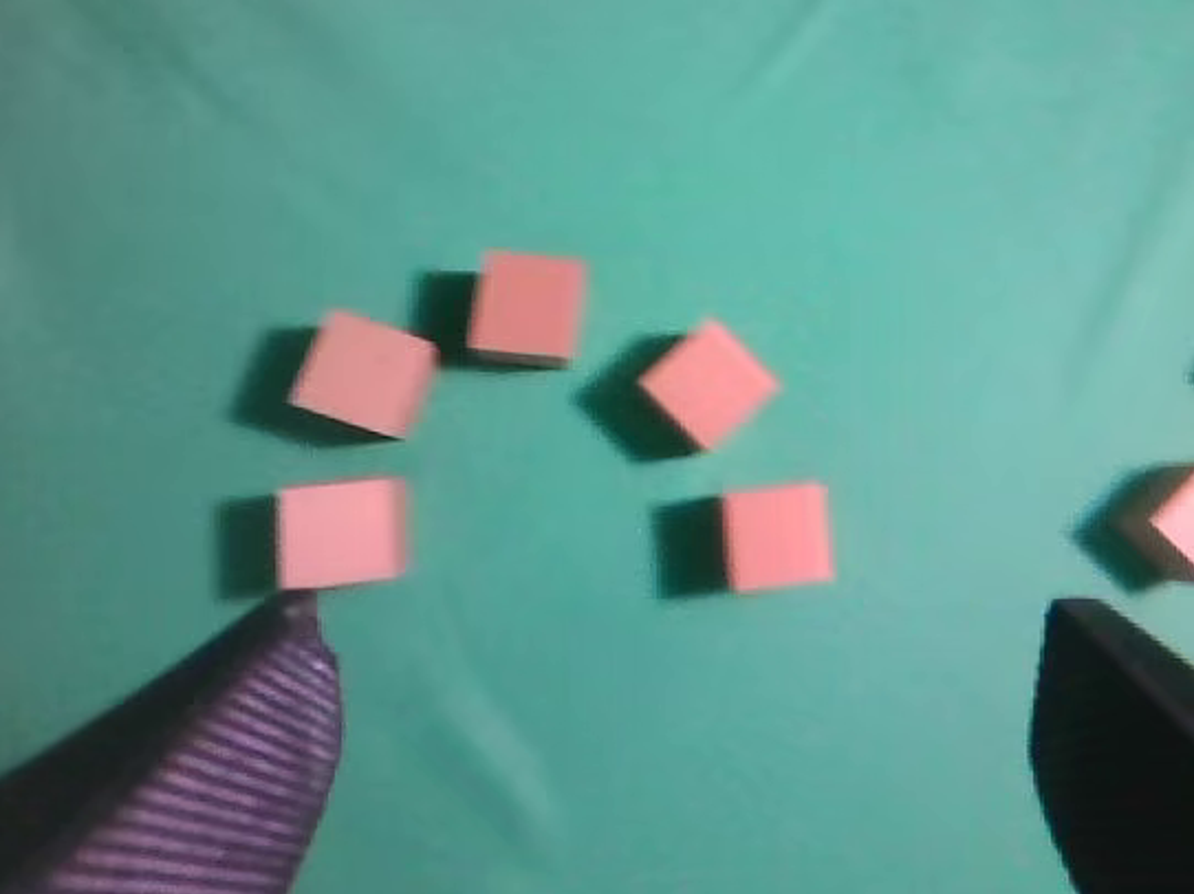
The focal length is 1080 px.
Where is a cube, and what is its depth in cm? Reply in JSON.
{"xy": [366, 375], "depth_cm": 31.5}
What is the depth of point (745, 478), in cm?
35.7
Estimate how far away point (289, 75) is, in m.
0.364
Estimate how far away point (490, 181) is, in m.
0.363
